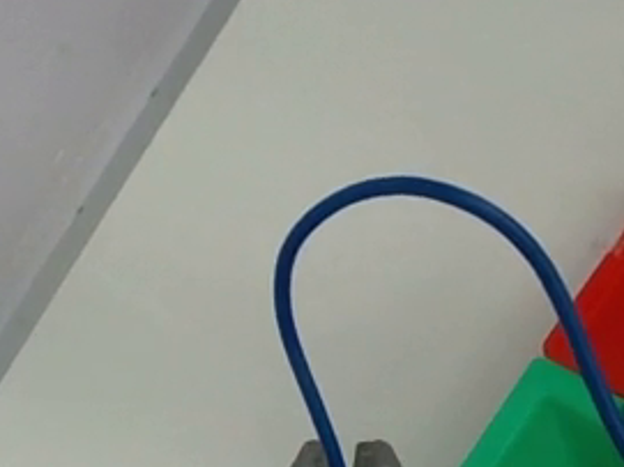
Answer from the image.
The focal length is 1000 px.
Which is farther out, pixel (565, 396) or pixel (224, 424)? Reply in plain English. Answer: It would be pixel (224, 424).
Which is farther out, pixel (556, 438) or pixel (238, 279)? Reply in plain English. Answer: It would be pixel (238, 279).
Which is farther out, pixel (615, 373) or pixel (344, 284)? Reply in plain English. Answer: It would be pixel (344, 284).
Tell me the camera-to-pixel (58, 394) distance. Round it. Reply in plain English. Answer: 18 inches or so.
